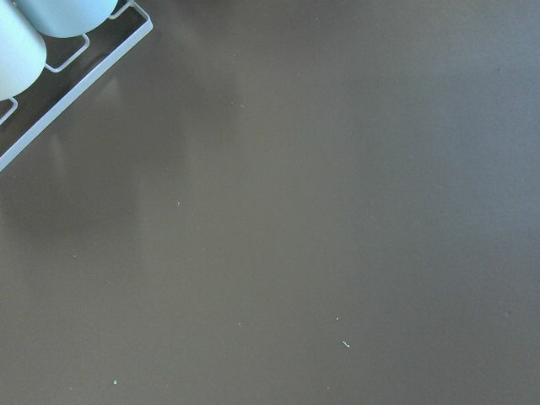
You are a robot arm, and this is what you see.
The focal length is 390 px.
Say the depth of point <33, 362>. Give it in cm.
33.7 cm.
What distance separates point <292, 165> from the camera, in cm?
37.1 cm.
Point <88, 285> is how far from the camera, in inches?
13.7 in.
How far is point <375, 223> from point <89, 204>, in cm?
26.3 cm.
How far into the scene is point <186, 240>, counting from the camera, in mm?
357 mm.
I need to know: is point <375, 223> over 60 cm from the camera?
No.
